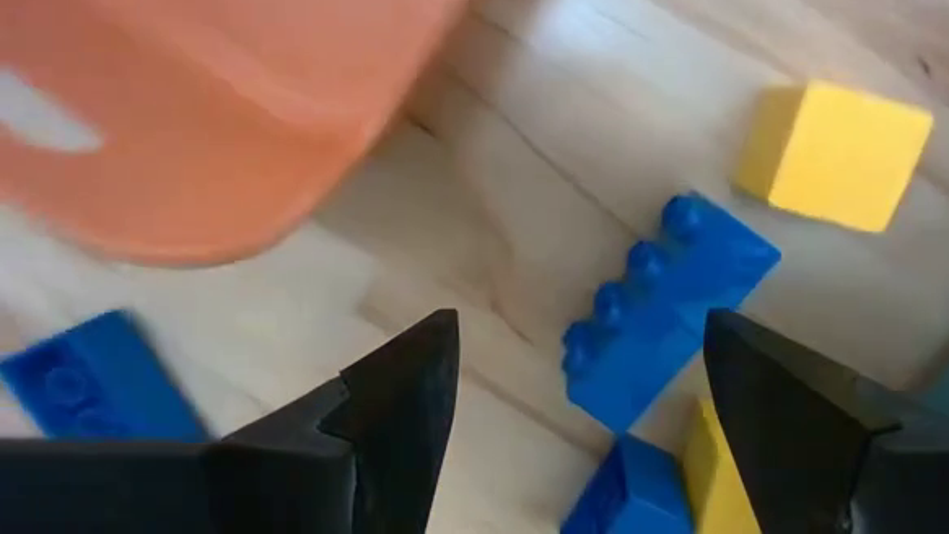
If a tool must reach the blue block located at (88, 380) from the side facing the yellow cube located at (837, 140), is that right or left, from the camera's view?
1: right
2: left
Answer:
1
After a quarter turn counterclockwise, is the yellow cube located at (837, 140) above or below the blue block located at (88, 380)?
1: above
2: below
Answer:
1
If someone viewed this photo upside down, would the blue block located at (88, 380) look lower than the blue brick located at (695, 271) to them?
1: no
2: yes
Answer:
1
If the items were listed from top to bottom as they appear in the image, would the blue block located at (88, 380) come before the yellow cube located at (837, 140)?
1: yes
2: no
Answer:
2
